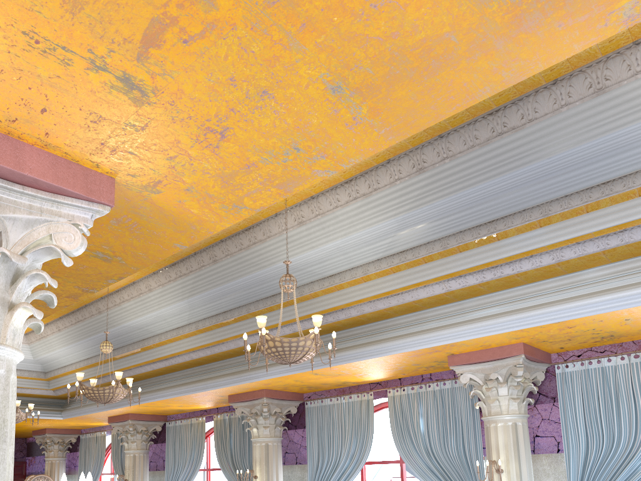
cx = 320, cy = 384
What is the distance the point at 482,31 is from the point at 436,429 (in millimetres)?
7052

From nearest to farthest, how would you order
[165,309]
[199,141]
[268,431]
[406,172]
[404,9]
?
[404,9]
[199,141]
[406,172]
[165,309]
[268,431]

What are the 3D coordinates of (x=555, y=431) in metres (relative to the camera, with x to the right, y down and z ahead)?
(3.26, 0.65, 7.45)

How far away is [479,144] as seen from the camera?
5.08 meters

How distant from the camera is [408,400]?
891 centimetres

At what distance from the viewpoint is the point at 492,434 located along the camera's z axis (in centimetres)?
720

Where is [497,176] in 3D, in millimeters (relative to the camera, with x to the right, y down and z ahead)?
(1699, -1994, 5132)

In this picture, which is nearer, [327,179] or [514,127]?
[514,127]

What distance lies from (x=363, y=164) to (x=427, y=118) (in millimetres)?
3587

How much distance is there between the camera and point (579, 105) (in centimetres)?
452

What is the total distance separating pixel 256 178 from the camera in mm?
2742

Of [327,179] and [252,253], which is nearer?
[327,179]

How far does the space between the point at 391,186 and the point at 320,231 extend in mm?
1096

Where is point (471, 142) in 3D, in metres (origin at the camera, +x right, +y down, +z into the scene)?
(1.44, -2.31, 5.11)

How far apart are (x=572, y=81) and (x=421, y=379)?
5.10 m

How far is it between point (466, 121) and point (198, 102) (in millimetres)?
3679

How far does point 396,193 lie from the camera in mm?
5747

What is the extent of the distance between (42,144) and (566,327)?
548cm

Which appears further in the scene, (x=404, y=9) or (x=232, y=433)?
(x=232, y=433)

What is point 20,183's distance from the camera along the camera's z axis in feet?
7.98

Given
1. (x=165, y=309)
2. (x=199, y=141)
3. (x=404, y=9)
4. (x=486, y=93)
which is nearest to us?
(x=404, y=9)

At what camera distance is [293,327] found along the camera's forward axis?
7976mm

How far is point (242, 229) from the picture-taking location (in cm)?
712
